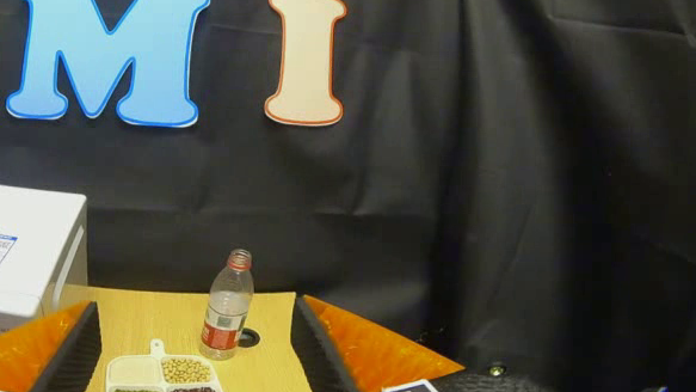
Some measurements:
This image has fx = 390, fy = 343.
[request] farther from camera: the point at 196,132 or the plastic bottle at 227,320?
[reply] point at 196,132
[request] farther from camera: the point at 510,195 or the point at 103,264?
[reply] point at 510,195
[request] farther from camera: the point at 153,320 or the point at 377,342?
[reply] point at 153,320
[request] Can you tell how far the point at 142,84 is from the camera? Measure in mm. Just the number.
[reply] 558
